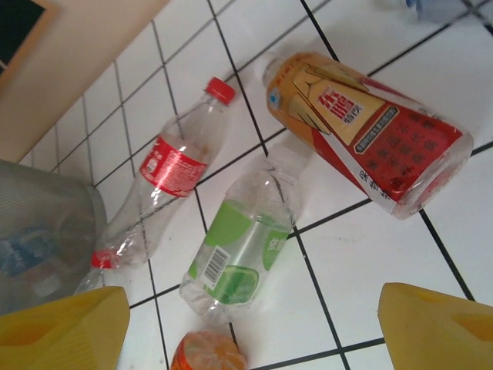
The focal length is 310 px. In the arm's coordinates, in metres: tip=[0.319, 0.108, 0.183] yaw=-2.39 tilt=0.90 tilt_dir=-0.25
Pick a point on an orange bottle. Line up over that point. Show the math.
Orange bottle: at (202, 350)
Spot straight below the gripper: (380, 278)
Gap right in the picture ≈ -0.139 m
Gap up in the picture ≈ -0.058 m
Picture right, in the arm's axes = (cos(yaw), sin(yaw)) = (cos(-2.39), sin(-2.39)) = (-0.731, -0.683)
Picture up, in the arm's axes = (-sin(yaw), cos(yaw)) = (0.683, -0.731)
Move = gap right × picture right + gap up × picture up = -0.139 × (-0.731, -0.683) + (-0.058) × (0.683, -0.731) = (0.062, 0.137) m
New position = tip + move = (0.319, 0.108) + (0.062, 0.137) = (0.381, 0.245) m
Distance to move = √(0.062² + 0.137²) = 0.150 m
Lined up before the move (within 0.02 m)? 0.150 ≥ 0.02, so no
